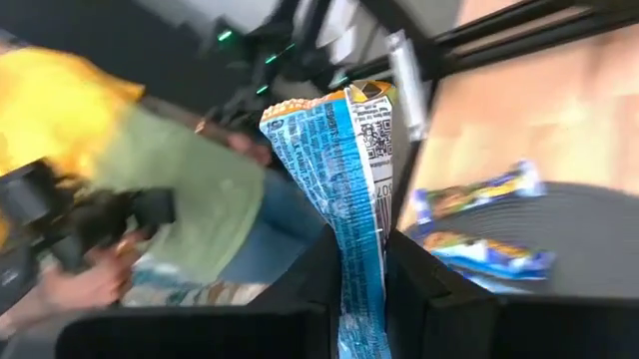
Find the distance between the wrapper at x=506, y=260 and the camera.
1) 53.1 cm 2) 29.2 cm
-> 2)
Can I get the width of the wrapper at x=506, y=260?
1) 5.7 cm 2) 3.3 cm 3) 2.0 cm 4) 9.8 cm
-> 2)
